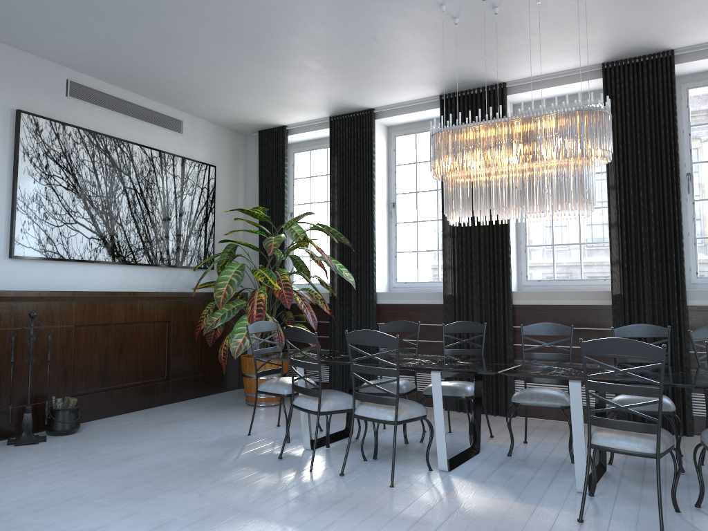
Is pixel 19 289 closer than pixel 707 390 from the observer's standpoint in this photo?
No

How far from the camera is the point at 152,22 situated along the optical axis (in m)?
4.80

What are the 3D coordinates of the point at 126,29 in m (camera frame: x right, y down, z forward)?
(-1.83, -1.70, 4.93)

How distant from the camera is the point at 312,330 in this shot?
7.35 meters

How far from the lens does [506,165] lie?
412 cm

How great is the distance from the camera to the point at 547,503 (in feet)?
11.3

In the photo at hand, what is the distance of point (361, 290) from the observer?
6903mm

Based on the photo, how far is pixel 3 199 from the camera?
514 cm

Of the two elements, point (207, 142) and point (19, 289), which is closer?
point (19, 289)

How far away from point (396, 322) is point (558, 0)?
2.89 meters

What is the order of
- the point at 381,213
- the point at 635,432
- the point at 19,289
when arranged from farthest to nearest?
the point at 381,213
the point at 19,289
the point at 635,432

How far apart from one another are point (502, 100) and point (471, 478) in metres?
3.81

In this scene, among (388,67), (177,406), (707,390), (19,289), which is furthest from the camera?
(177,406)

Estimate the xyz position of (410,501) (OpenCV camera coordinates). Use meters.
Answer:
(0.32, 1.49, 3.49)

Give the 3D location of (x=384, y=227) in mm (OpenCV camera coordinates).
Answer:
(353, -154, 7189)

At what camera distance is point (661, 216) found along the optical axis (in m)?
5.32

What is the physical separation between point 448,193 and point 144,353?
3.84 meters

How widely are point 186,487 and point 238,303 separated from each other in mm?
2851

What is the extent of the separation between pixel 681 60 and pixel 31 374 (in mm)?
6273

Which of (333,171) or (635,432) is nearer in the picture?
(635,432)

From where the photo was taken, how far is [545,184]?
14.0 ft

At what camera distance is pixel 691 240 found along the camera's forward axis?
5531 mm

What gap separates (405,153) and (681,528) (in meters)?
4.96
